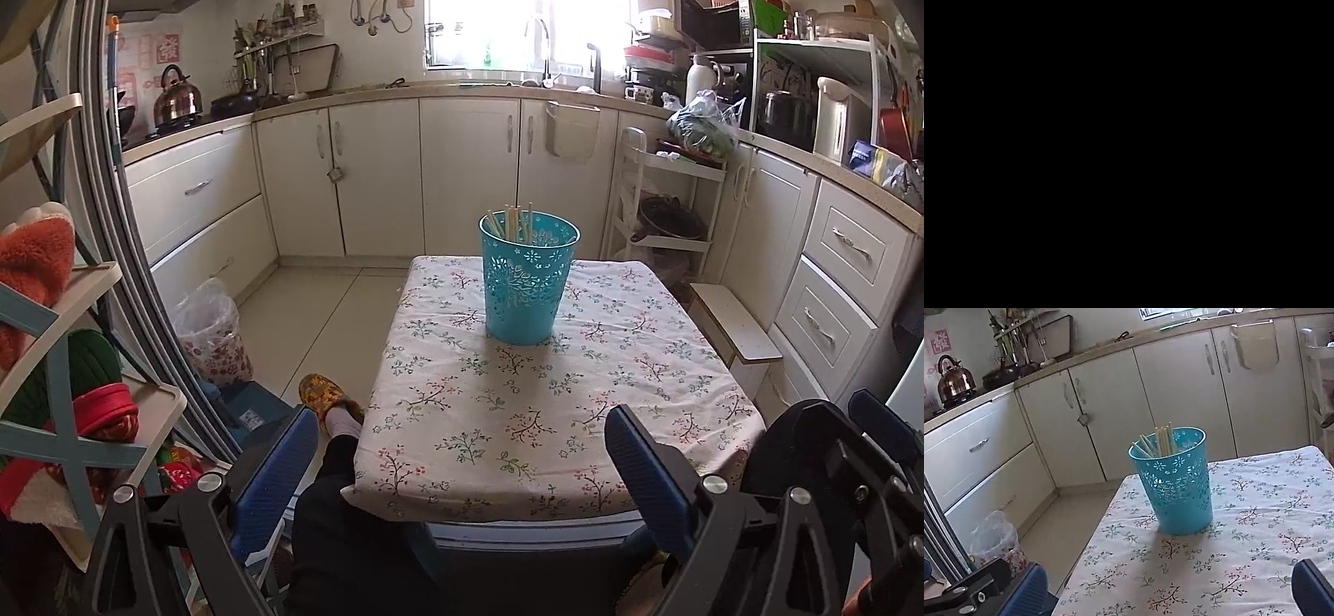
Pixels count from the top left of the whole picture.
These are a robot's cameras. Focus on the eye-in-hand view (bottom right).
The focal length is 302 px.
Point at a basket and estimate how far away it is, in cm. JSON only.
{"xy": [1175, 486], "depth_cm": 48.1}
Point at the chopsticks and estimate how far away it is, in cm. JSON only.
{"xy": [1161, 442], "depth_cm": 55.7}
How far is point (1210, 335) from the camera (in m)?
1.218
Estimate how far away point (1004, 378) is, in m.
1.555
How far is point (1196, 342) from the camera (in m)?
1.248
